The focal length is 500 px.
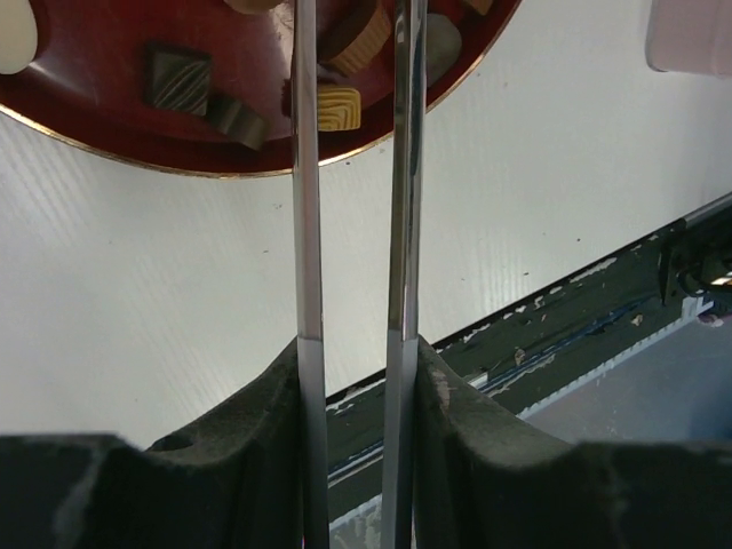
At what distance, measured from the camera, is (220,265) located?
0.875ft

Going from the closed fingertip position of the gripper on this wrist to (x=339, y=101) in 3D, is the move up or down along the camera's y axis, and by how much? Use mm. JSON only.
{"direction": "up", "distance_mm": 98}

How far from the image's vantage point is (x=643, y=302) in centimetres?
43.9

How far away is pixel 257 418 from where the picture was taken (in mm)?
82

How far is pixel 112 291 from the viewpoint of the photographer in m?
0.249

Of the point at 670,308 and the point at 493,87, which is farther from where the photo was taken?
the point at 670,308

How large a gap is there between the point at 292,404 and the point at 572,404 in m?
0.443

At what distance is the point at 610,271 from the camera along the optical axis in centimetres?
40.6

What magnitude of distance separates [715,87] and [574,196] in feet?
0.449

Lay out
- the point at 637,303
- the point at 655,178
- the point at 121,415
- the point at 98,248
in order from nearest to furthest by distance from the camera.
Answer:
1. the point at 98,248
2. the point at 121,415
3. the point at 655,178
4. the point at 637,303

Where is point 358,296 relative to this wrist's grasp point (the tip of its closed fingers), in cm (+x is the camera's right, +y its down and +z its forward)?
(-0.3, -0.5, 16.4)

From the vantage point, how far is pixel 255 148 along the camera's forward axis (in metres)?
0.221

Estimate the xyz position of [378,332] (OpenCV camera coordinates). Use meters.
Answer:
(0.008, 0.039, 0.333)

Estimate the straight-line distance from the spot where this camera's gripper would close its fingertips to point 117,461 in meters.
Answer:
0.117

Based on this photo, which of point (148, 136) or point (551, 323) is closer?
point (148, 136)

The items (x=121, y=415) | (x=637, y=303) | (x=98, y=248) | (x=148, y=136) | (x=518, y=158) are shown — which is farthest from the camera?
(x=637, y=303)

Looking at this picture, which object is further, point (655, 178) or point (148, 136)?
point (655, 178)

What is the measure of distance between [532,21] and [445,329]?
204mm

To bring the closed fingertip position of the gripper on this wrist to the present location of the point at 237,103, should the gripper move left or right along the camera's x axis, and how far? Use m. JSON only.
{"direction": "left", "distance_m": 0.054}

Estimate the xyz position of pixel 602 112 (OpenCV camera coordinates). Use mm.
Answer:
(157, -108, 328)

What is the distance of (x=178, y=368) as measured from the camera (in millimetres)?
285

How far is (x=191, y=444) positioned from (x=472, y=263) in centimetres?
29.1

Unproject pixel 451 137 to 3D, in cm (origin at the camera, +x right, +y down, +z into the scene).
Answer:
(5.0, -8.0, 28.9)

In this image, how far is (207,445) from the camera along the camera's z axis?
6.8cm

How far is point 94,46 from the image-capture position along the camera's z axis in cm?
19.8

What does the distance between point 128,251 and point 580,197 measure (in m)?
0.297

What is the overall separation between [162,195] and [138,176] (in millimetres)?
14
